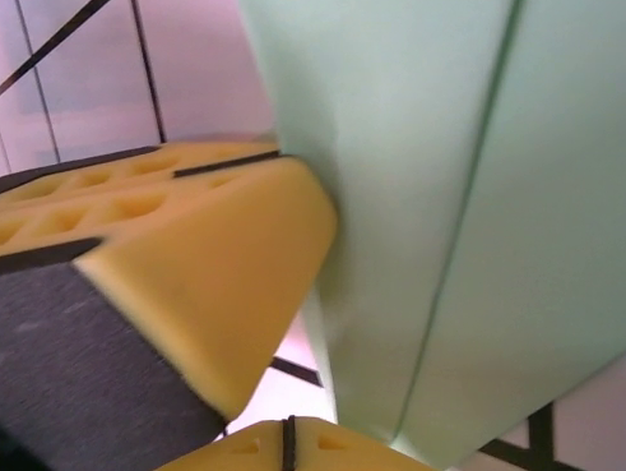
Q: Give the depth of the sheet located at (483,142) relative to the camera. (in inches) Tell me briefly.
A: It's roughly 2.8 inches from the lens.
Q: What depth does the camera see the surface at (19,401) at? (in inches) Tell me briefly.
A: Looks like 2.8 inches.
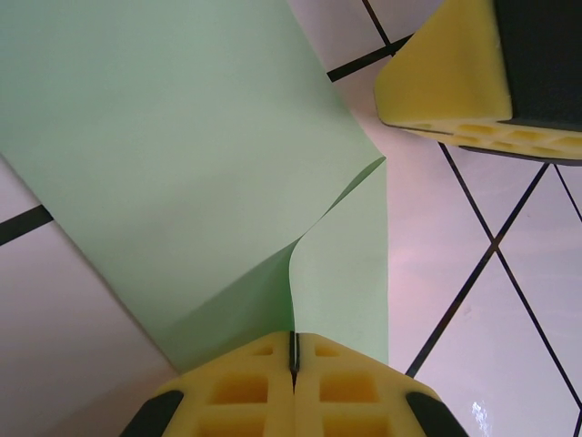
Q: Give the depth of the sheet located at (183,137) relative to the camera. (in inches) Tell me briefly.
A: It's roughly 3.7 inches from the lens.
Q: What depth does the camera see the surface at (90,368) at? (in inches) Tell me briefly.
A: Looks like 2.9 inches.
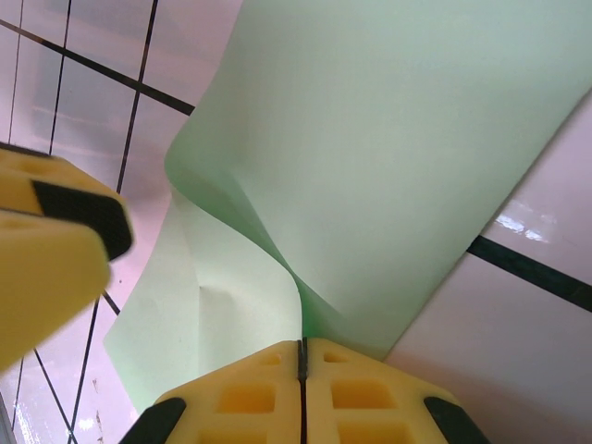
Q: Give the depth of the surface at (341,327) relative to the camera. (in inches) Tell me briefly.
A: It's roughly 3.6 inches from the lens.
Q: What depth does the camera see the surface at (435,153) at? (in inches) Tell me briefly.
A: Looks like 3.0 inches.
